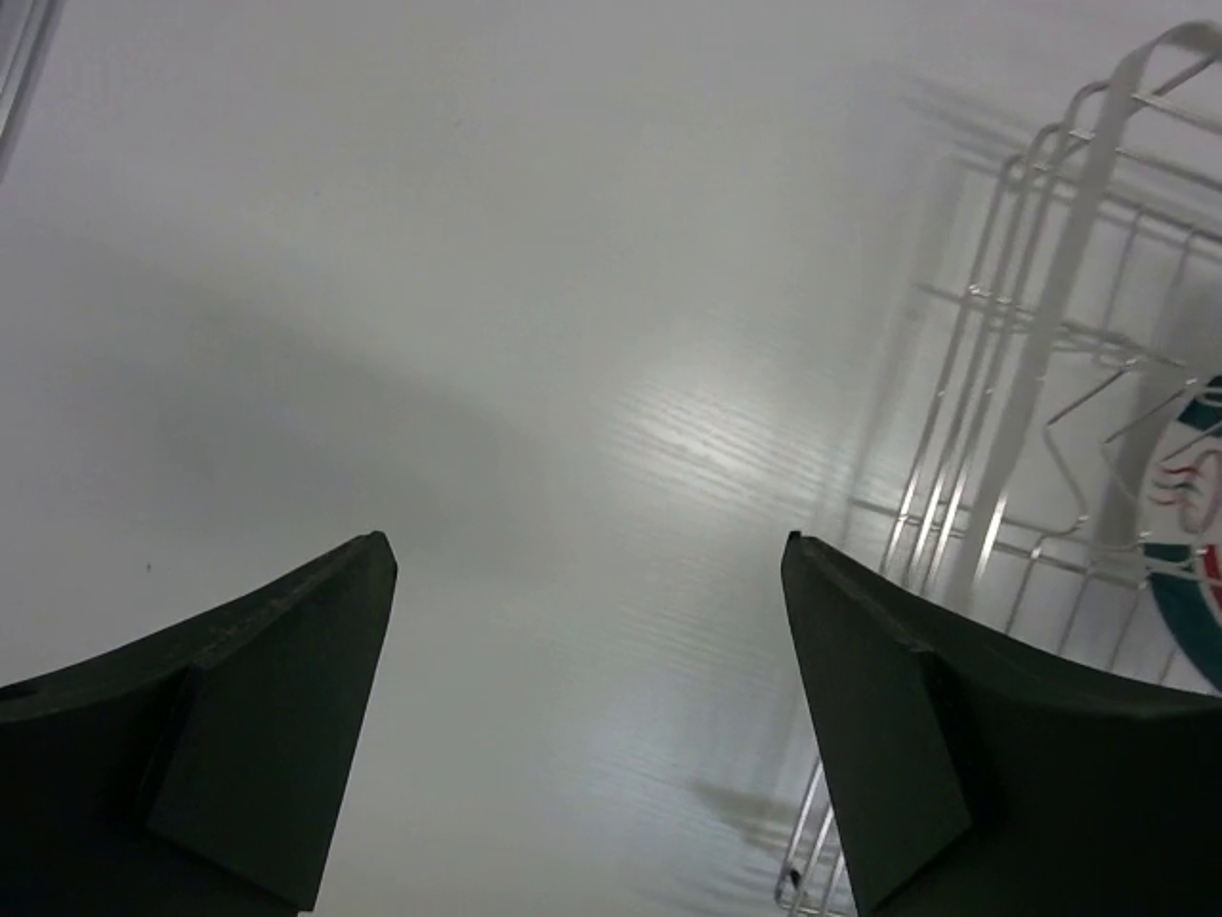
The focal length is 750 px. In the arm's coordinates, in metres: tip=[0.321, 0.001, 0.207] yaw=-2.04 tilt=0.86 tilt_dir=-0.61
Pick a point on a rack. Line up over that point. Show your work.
Rack: at (993, 344)
Spot straight below the gripper: (534, 490)
Offset right in the image: about 0.222 m
Offset up in the image: about 0.068 m
Image right, in the arm's axes = (cos(yaw), sin(yaw)) = (cos(-2.04), sin(-2.04)) = (-0.452, -0.892)
Image up, in the arm's axes = (-sin(yaw), cos(yaw)) = (0.892, -0.452)
Move = offset right * image right + offset up * image up = 0.222 * (-0.452, -0.892) + 0.068 * (0.892, -0.452) = (-0.040, -0.229) m
New position = tip + move = (0.321, 0.001) + (-0.040, -0.229) = (0.281, -0.228) m
Length of the move = sqrt((-0.040)^2 + (-0.229)^2) = 0.232 m
Lined up to begin with (within 0.02 m)? 0.232 >= 0.02, so no
